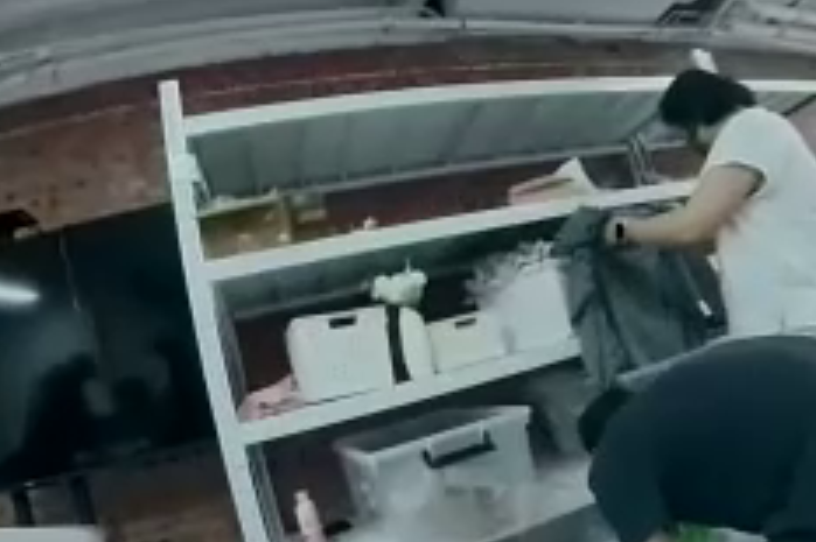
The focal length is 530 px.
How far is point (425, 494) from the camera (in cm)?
119.7
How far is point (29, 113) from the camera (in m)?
1.84
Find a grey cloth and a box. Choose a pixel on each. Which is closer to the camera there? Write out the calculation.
Grey cloth: at (635, 305), depth ≈ 152.2 cm
Box: at (341, 354), depth ≈ 136.4 cm
Compare the depths: 136.4 < 152.2
Answer: box
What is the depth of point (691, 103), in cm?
129.0
